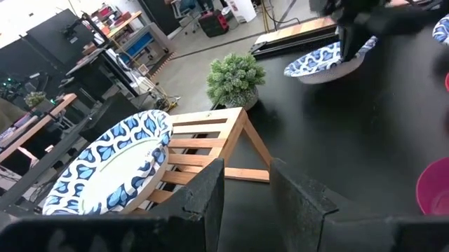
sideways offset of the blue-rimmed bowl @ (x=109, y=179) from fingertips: Left by 18 centimetres.
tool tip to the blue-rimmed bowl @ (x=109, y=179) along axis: 18 centimetres.
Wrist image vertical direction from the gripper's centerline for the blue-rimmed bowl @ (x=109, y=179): Down.
